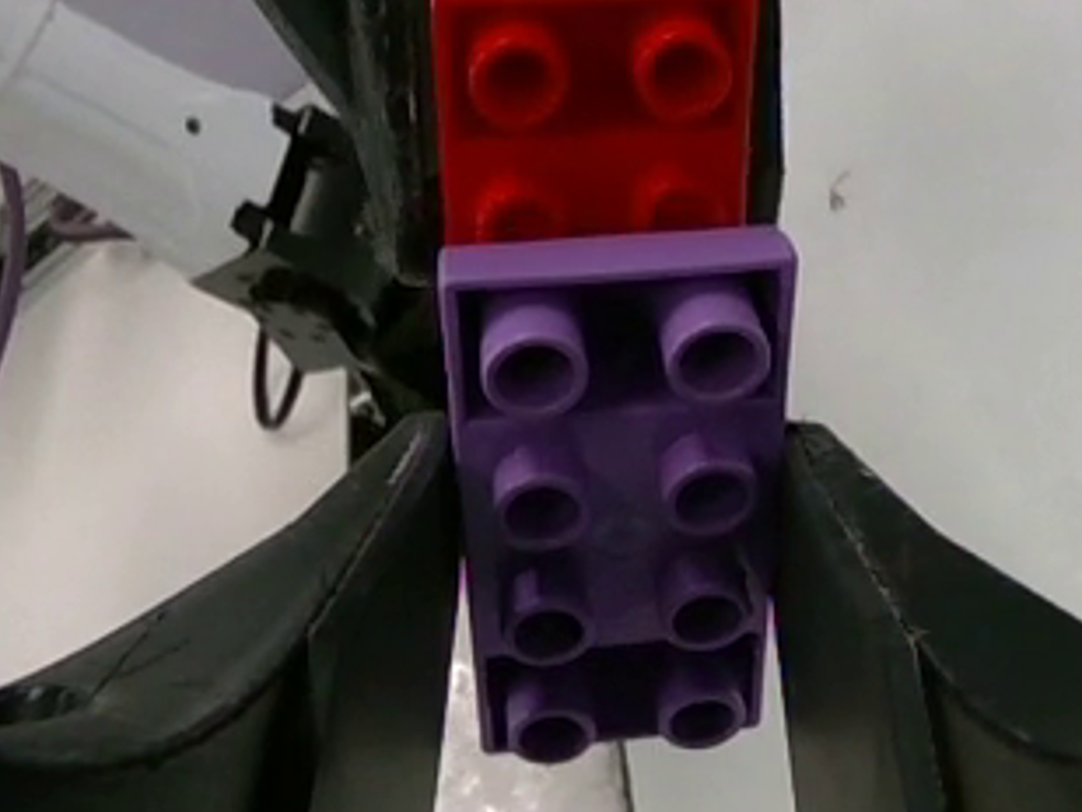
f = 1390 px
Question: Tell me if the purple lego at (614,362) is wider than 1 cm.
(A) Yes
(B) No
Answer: (A)

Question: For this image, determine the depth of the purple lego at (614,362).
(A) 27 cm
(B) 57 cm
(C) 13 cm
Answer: (C)

